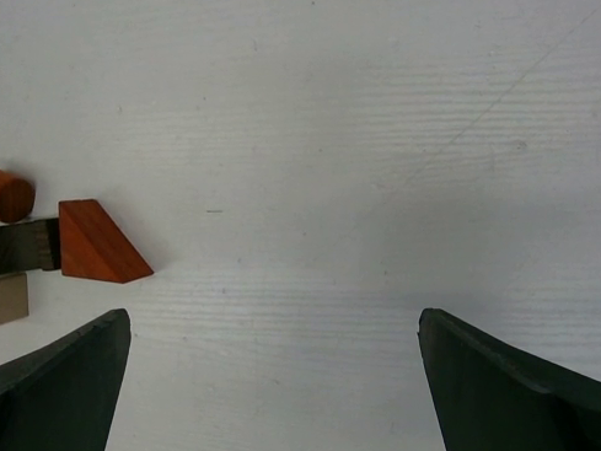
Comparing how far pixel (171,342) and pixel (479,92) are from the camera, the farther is pixel (171,342).
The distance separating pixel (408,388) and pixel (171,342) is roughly 132 mm.
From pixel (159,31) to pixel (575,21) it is 193 mm.
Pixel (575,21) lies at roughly 201 mm from the camera.
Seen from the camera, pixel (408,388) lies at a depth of 233 mm.
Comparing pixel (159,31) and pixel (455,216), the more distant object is pixel (159,31).
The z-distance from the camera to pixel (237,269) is 254 mm.
